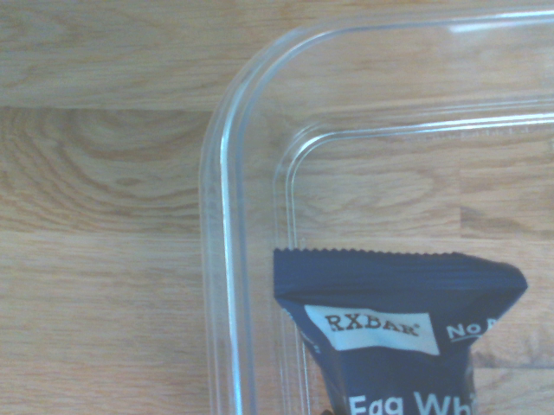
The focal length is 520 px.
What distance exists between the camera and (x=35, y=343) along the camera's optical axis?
0.213 metres

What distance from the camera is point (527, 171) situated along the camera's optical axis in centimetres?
21.8

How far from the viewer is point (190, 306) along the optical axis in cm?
21.4

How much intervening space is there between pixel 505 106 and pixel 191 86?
0.131m

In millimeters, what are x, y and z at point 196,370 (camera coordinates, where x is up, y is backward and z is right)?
(-67, -212, -33)

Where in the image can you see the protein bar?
[397,337]

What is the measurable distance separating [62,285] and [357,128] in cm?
13.7

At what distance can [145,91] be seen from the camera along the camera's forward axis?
22.1cm

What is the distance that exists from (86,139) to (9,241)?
5.2 centimetres

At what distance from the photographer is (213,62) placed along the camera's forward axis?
0.222 metres

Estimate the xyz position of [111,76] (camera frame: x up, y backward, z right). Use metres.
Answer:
(0.053, -0.222, -0.070)

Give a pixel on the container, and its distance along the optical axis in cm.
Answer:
(223, 216), 21.7 cm

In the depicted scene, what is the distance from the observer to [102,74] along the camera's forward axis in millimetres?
222

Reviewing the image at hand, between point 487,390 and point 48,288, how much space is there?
0.596ft

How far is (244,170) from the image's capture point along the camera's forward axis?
21.8 centimetres

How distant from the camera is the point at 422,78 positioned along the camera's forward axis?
0.222 meters
